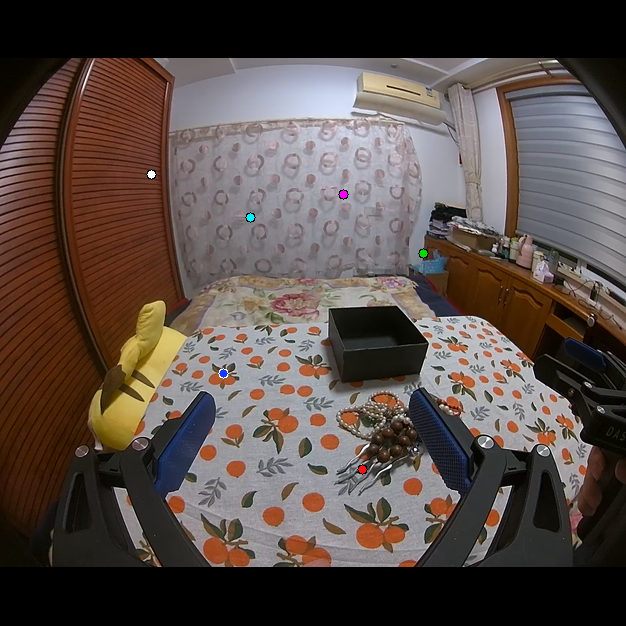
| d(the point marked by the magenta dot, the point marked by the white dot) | 1.601 meters |
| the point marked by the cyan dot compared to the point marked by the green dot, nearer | the point marked by the cyan dot |
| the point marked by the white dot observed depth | 0.796 meters |
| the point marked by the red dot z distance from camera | 0.214 meters |
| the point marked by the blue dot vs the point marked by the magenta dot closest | the point marked by the blue dot |
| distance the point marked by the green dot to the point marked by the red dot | 2.457 meters |
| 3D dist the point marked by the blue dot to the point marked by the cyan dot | 1.932 meters |
